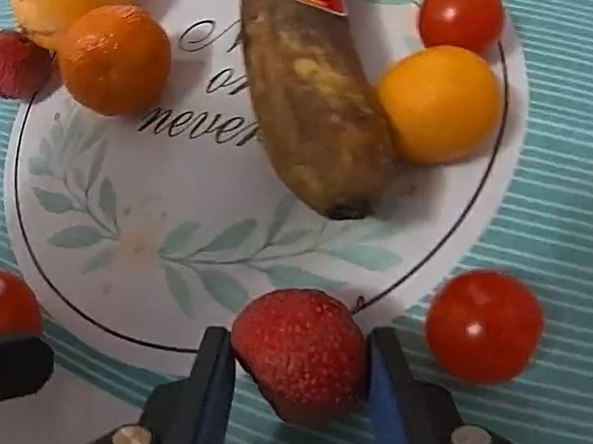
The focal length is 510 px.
What's the camera depth reading for the small tomato? Measure in centimeters. Digits only.
10.4
Hey, how wide's the red strawberry? Measure in centimeters. Digits only.
2.6
distance from the red strawberry seen at (301,370) to the small tomato seen at (482,324)? Measure in centimeters. Digits only.
4.0
At what distance from the camera does the red strawberry appear? Measure in centimeters. Digits only.
10.2
